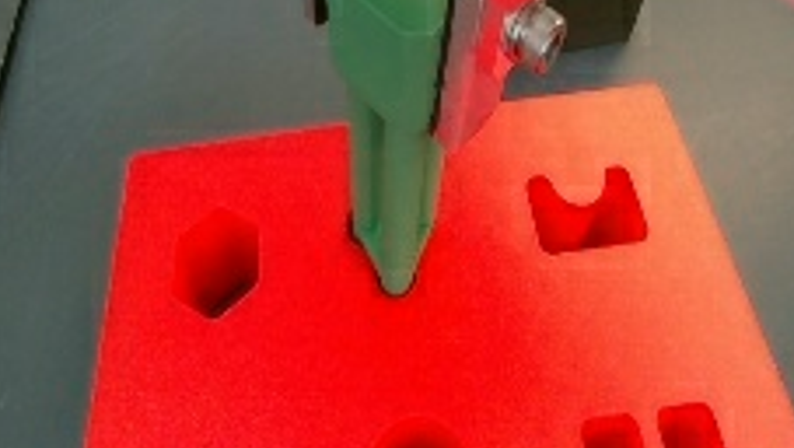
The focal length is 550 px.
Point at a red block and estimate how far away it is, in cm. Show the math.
Pixel: (589, 372)
Edge pixels: (103, 346), (764, 346)
Size in pixels = 764 - 103 = 661 px
True size ~ 22.8 cm
Distance from the camera = focal length * true size / size in pixels = 550 * 22.8 / 661 = 19.0 cm
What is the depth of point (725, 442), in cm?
17.0
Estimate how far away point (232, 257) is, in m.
0.23
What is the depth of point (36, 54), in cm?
33.9
